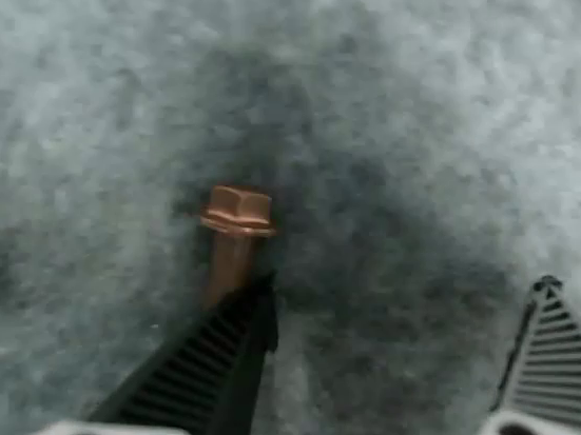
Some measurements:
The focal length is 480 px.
From the lens, the point at (289, 391) is about 0.130 meters away.
The distance from the camera to the point at (228, 342) is 0.103 meters.
The point at (208, 100) sits 0.123 meters from the camera.
